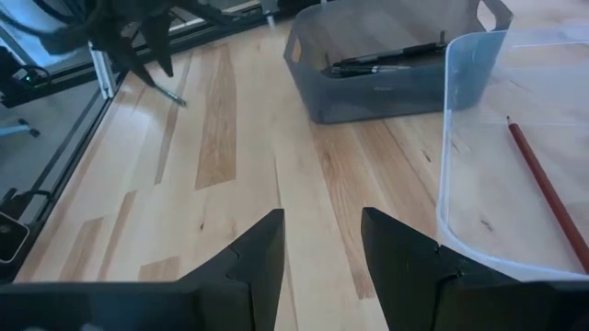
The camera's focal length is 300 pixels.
Input: In order to align with the red pencil at [543, 188], should the arm translate left or right? Tell me briefly.
Output: From what I can see, right.
Input: How far ahead of the fingertips, along the gripper's axis, is the red pencil at [543, 188]? Measure in meters. Tell me briefly.
Output: Roughly 0.103 meters ahead of the tips.
